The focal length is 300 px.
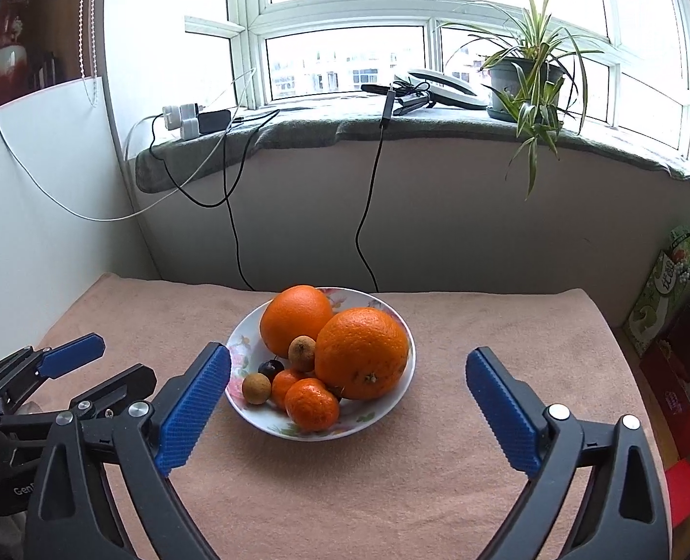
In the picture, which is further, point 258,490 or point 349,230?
point 349,230

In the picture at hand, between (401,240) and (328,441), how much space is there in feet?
1.088

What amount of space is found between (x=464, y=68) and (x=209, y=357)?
1.246 m

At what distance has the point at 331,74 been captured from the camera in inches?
39.03

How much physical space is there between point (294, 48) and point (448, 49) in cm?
60.8

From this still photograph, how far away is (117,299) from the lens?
39.4 cm

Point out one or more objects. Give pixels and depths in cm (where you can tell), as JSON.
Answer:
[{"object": "potted plant", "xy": [528, 74], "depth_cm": 26.9}, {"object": "white floral bowl", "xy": [404, 374]}]

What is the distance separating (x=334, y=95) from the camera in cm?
101.2

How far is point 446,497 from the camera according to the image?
6.74 inches

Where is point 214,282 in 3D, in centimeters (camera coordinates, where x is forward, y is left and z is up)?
(58.4, 27.3, -0.8)

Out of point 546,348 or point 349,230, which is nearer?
point 546,348

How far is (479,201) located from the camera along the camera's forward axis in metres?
0.417

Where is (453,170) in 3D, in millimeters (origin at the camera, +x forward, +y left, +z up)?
(397, -158, 159)

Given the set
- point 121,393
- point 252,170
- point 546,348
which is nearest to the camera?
point 121,393

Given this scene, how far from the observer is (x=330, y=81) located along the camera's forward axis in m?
1.010

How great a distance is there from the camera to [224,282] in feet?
1.891

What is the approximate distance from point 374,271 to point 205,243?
324mm

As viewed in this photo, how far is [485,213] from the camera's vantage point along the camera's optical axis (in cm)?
42.7
